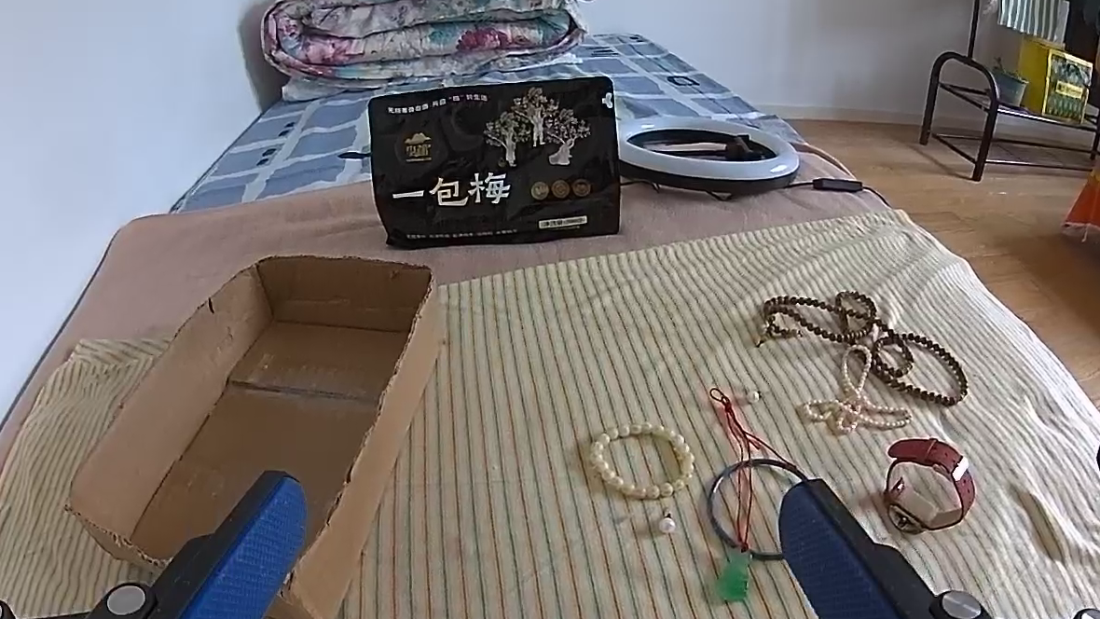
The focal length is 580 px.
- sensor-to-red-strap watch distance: 29 cm
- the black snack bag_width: 15 cm
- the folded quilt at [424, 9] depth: 111 cm
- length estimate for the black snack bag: 23 cm
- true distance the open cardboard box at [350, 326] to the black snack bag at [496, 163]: 21 cm
